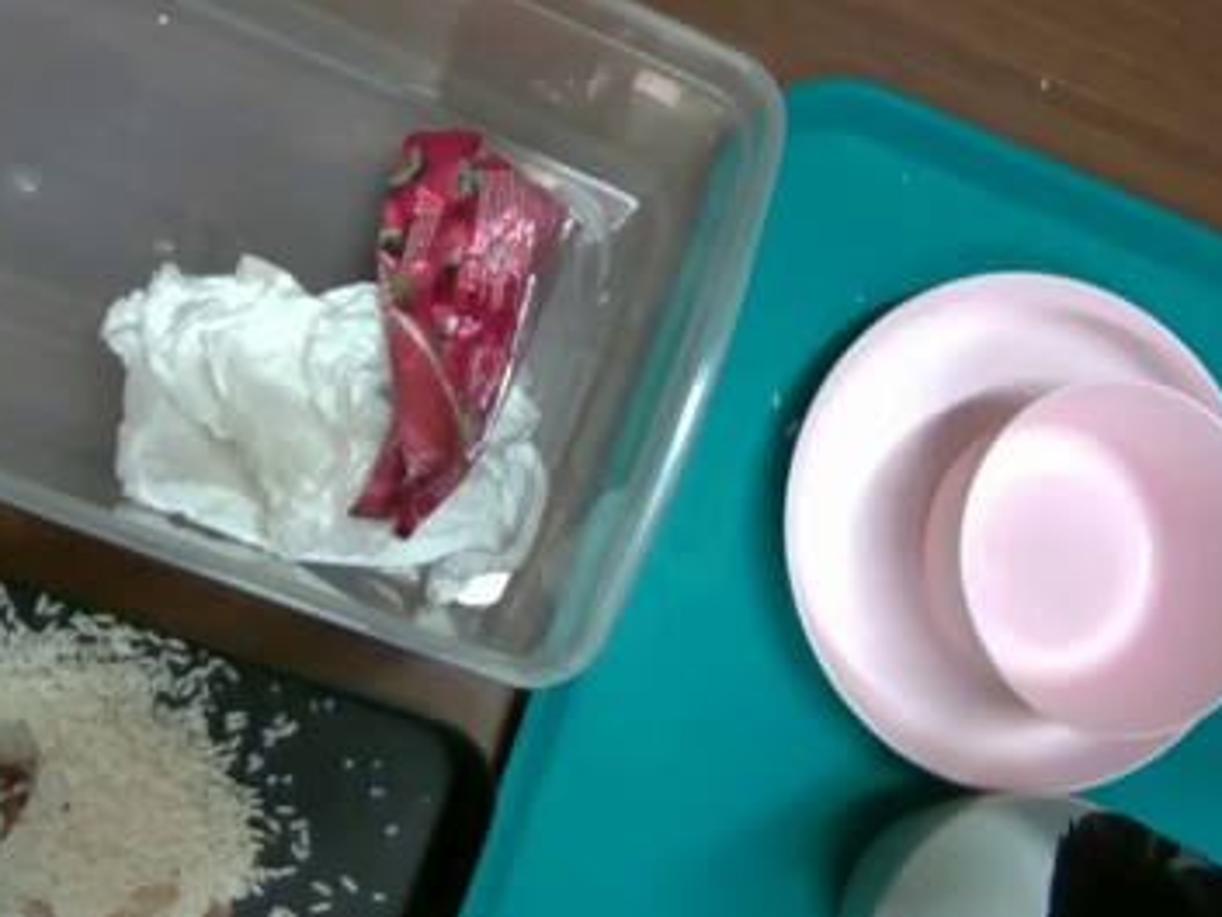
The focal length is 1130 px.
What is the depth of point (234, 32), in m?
0.388
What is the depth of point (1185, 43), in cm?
45.1
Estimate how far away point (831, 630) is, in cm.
39.9
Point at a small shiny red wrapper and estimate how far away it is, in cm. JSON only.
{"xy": [449, 321], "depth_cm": 35.1}
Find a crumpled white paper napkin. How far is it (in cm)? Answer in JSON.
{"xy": [241, 404], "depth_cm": 33.9}
